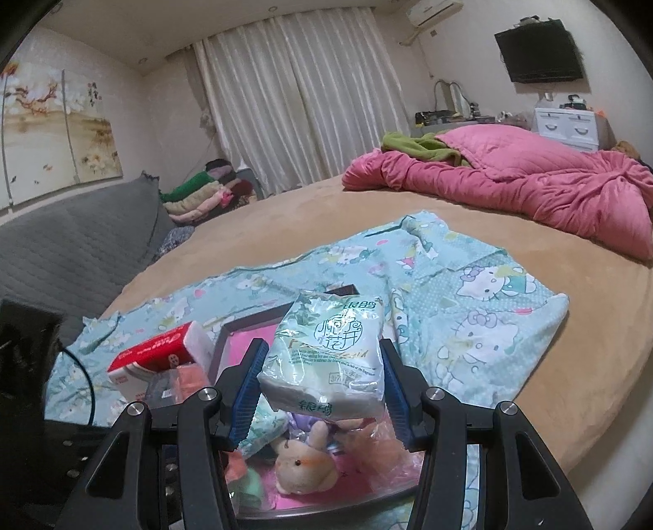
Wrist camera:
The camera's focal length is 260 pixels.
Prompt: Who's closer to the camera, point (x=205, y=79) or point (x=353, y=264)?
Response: point (x=353, y=264)

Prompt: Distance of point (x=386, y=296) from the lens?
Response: 39.4 centimeters

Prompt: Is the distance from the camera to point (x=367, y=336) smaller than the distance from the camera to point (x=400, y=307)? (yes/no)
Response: yes

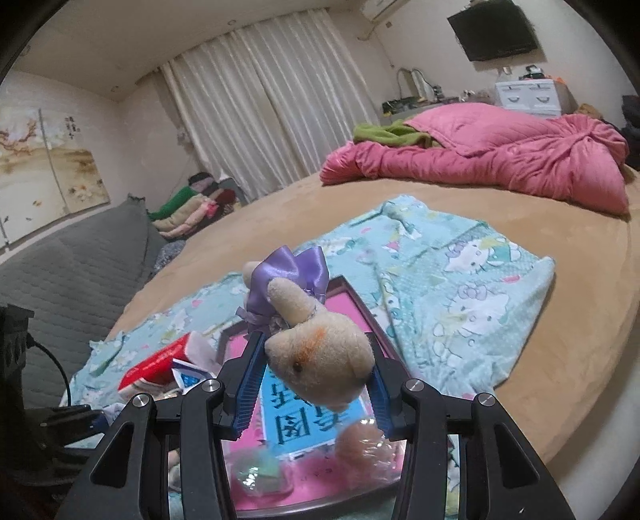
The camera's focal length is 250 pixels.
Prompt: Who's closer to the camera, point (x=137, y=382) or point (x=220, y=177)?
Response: point (x=137, y=382)

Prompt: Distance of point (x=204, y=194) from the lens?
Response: 210.6 centimeters

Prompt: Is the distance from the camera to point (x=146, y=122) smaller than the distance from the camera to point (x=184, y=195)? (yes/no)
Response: no

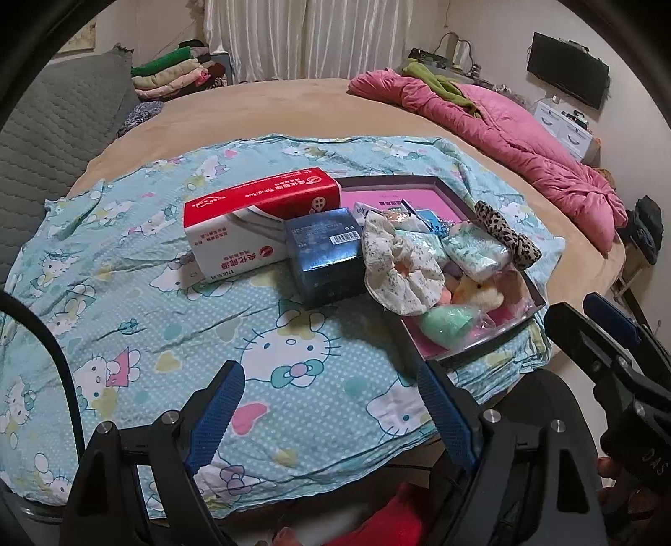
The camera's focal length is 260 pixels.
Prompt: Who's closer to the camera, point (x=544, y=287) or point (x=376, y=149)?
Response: point (x=544, y=287)

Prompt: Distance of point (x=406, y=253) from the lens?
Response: 24.6 centimeters

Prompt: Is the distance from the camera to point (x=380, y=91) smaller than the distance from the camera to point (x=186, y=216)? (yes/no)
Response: no

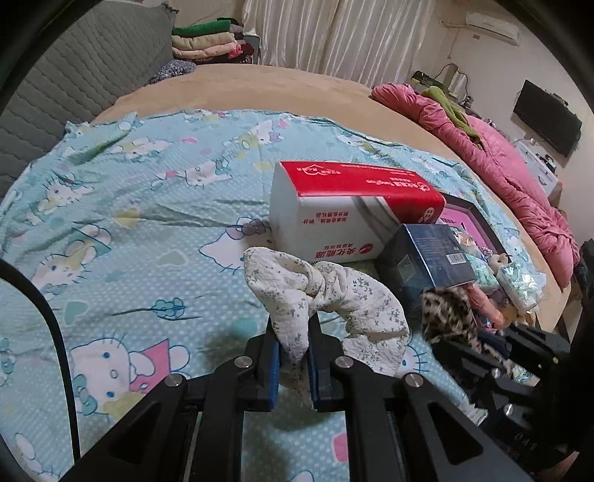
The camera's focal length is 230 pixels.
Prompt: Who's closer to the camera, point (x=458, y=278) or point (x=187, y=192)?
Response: point (x=458, y=278)

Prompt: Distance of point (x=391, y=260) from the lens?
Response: 21.8 centimeters

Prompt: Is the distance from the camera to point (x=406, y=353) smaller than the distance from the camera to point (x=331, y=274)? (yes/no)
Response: no

